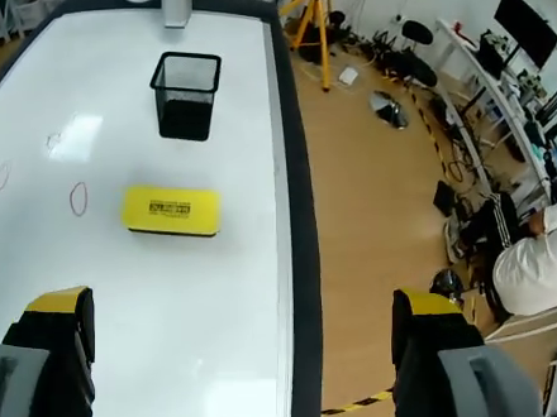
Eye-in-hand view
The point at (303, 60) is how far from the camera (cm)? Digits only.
179.9

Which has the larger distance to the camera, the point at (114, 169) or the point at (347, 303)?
point at (347, 303)

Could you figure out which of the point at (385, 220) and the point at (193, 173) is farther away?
point at (385, 220)

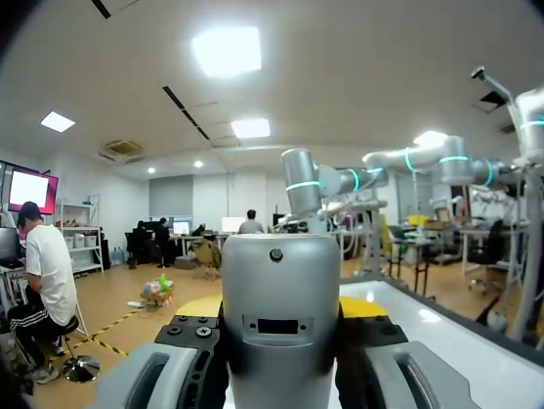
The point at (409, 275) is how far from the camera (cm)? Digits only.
268.0

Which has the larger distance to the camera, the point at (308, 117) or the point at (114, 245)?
point at (114, 245)

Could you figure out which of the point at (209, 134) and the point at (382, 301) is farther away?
point at (209, 134)

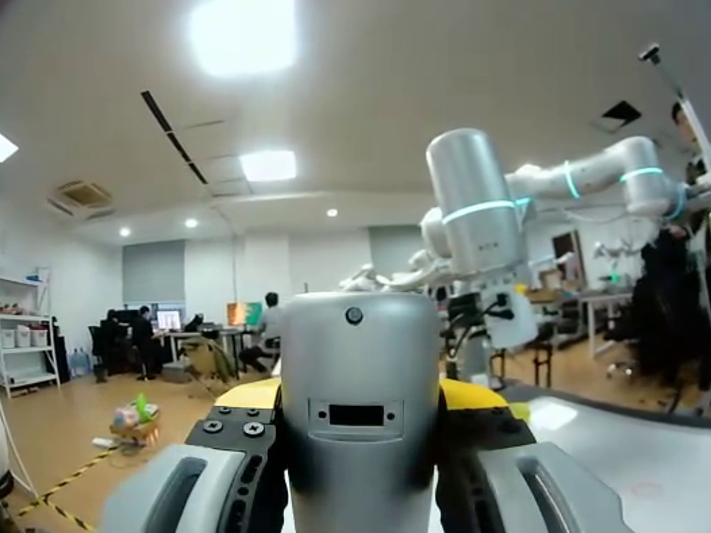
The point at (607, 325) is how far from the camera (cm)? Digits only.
211.2

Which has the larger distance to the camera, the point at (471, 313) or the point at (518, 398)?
point at (518, 398)

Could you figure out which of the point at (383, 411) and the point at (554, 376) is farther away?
point at (554, 376)

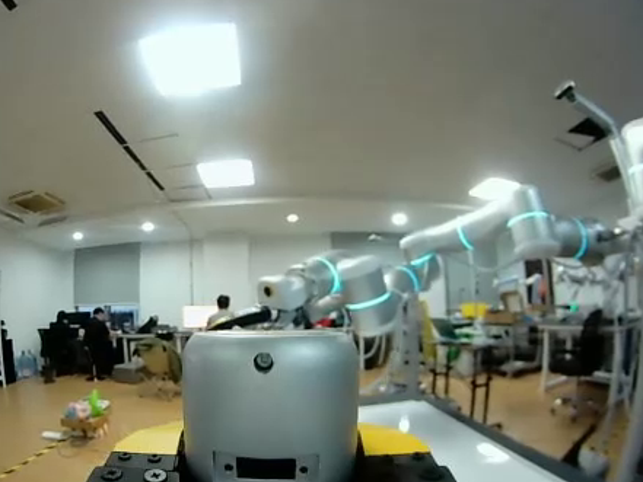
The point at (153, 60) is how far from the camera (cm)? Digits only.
148.9

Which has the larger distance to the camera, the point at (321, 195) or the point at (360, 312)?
point at (321, 195)

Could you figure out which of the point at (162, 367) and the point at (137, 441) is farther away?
point at (162, 367)

